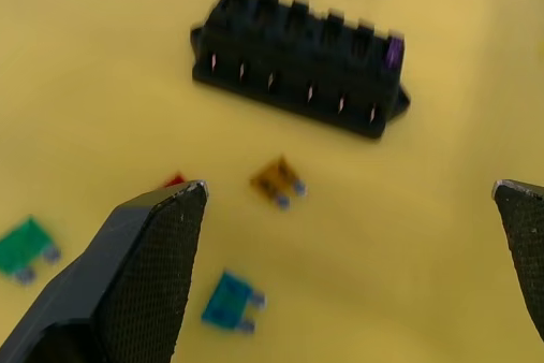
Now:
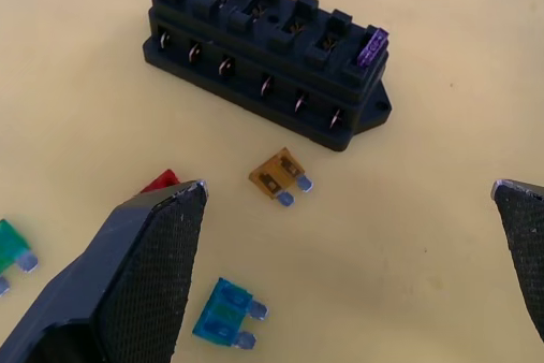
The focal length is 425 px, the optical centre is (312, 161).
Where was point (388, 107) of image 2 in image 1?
moved
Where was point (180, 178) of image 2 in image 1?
[187, 178]
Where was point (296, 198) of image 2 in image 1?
[292, 201]
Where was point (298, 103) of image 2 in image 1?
moved
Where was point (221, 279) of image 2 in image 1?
[225, 272]
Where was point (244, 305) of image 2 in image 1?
[245, 296]
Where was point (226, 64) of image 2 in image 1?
moved
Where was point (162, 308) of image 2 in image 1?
on the gripper
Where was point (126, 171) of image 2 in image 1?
[137, 174]
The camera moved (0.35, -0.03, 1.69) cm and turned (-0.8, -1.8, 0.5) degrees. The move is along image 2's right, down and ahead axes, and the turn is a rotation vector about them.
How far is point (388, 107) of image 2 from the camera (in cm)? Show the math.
Same point in image 1: it moved, so can't triangulate
Depth by eye ≈ 18.3 cm
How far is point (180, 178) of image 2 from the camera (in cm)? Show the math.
Same point in image 1: (187, 178)
Lens distortion: small
Without the rotation = (187, 178) rotated by (0.8, 1.8, -0.5) degrees = (202, 173)
Disparity in x = 202 - 180 = 22 px
Pixels from centre = 202 - 312 = -110 px
Depth = (focal length * move right - pixels from centre * move ahead) / disparity = (425 * 0.35 - (-110) * 1.69) / 22 = (148.75 - (-185.9)) / 22 = 334.65 / 22 = 15.2 cm
